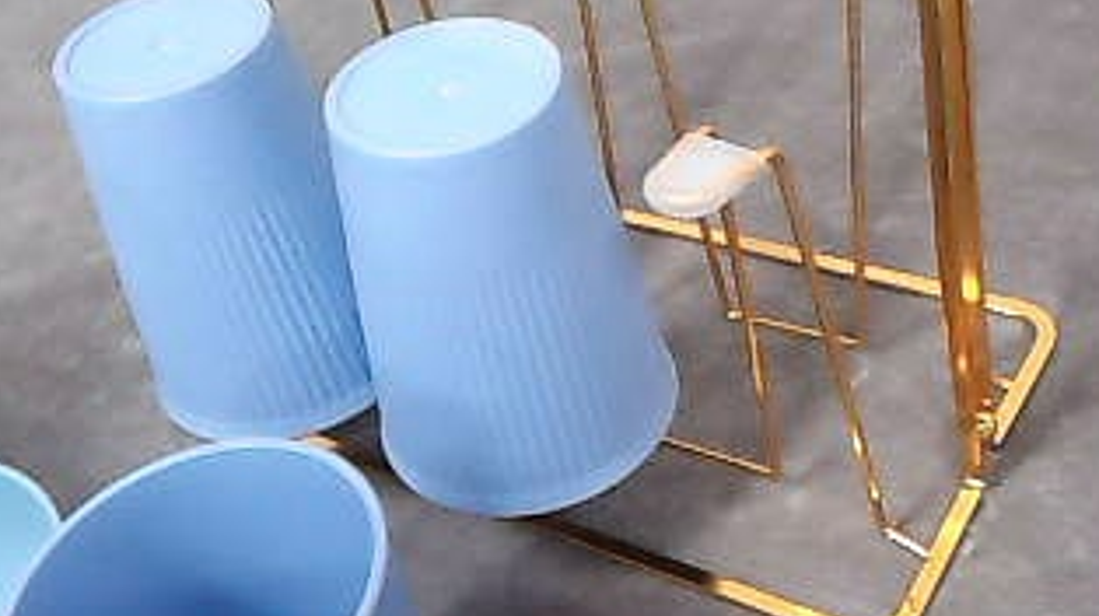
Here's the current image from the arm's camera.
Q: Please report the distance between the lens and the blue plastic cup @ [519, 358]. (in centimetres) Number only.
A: 37.9
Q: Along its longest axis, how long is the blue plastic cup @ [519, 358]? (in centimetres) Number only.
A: 12.5
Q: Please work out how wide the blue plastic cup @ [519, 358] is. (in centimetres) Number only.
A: 6.8
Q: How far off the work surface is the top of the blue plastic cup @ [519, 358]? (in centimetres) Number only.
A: 14.4
